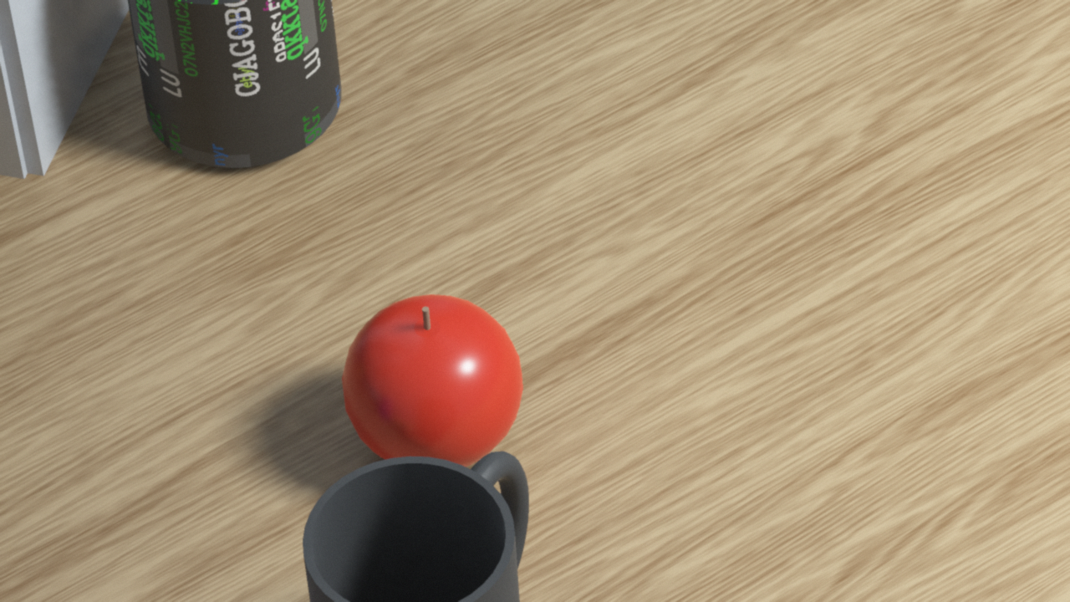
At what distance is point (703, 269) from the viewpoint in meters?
1.45

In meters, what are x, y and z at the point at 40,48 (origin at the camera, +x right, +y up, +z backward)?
(-0.199, 0.102, -1.474)

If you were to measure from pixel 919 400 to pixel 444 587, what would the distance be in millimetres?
217

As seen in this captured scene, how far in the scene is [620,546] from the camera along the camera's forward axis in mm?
1358

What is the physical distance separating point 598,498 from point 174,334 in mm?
188

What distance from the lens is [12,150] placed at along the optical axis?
1.49m

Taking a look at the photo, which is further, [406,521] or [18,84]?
[18,84]

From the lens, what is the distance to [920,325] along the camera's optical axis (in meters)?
1.43

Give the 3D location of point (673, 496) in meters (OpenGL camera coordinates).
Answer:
(0.052, -0.073, -1.373)

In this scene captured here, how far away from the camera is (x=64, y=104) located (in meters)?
1.51

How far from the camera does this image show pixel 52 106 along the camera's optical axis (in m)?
1.50

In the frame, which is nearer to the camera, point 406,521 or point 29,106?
point 406,521

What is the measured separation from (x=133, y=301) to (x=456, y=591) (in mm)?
230

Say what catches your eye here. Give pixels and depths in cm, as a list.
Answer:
- mug (420, 533): 127.4 cm

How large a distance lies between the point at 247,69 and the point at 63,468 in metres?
0.18

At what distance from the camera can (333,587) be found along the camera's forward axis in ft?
4.16

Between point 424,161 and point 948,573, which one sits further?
point 424,161

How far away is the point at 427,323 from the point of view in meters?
1.35
